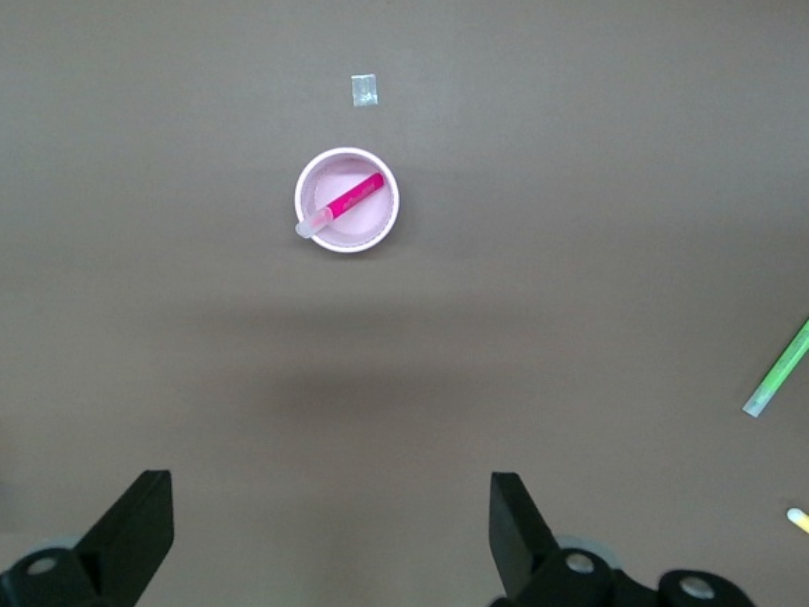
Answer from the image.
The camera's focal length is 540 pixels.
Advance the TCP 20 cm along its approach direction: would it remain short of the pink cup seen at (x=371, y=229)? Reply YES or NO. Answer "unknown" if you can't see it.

YES

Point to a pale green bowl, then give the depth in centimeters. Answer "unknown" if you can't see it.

unknown

